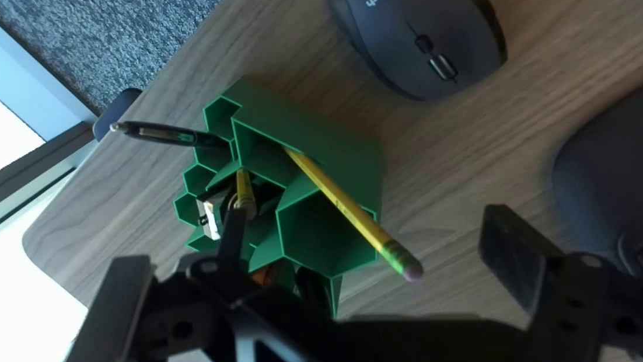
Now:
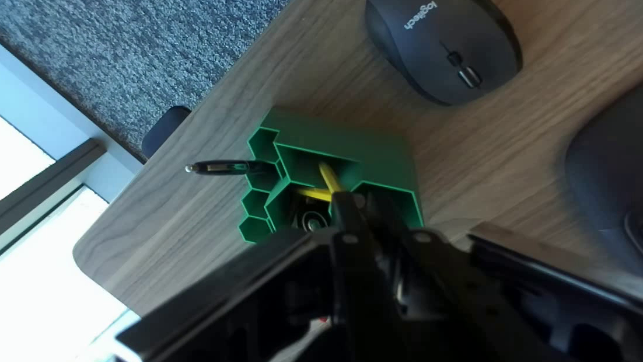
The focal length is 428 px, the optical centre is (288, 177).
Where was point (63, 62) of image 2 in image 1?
[56, 42]
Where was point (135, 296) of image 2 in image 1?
[88, 292]
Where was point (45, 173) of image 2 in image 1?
[35, 153]
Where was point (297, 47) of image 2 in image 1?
[254, 25]
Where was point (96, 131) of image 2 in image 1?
[88, 115]
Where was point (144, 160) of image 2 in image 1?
hidden
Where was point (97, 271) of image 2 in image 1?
[47, 263]
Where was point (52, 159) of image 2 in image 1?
[42, 140]
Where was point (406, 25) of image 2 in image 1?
[369, 1]
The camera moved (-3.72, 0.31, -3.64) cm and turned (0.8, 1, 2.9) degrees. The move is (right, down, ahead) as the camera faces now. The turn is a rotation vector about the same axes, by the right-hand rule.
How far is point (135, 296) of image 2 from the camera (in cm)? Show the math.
Same point in image 1: (88, 292)
Lens distortion: small
Without the rotation = (88, 292) rotated by (-0.8, -1, -2.9) degrees = (84, 310)
Shift in x = 84 − 135 = -51 px
Pixels from centre = 84 − 288 = -204 px
Depth = (focal length × move right − pixels from centre × move ahead) ÷ shift = (428 × (-3.72) − (-204) × (-3.64)) ÷ (-51) = (-1592.16 − 742.56) ÷ (-51) = -2334.72 ÷ (-51) = 45.8 cm
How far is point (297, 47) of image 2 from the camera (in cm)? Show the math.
Same point in image 1: (254, 25)
Lens distortion: small
Without the rotation = (254, 25) rotated by (-0.8, -1, -2.9) degrees = (239, 34)
Shift in x = 239 − 297 = -58 px
Pixels from centre = 239 − 288 = -49 px
Depth = (focal length × move right − pixels from centre × move ahead) ÷ shift = (428 × (-3.72) − (-49) × (-3.64)) ÷ (-58) = (-1592.16 − 178.36) ÷ (-58) = -1770.52 ÷ (-58) = 30.5 cm
